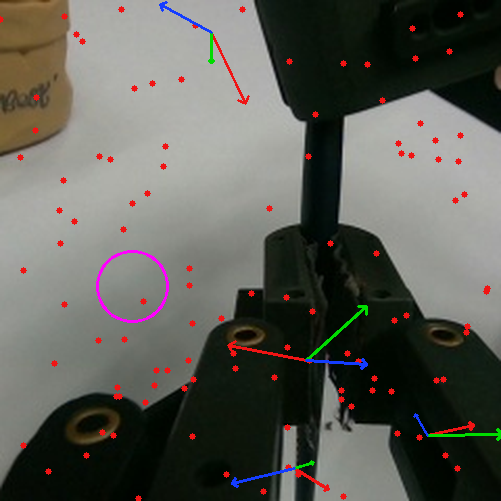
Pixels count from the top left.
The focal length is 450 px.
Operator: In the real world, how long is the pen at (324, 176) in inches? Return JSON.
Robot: {"answer_in": 0.9}
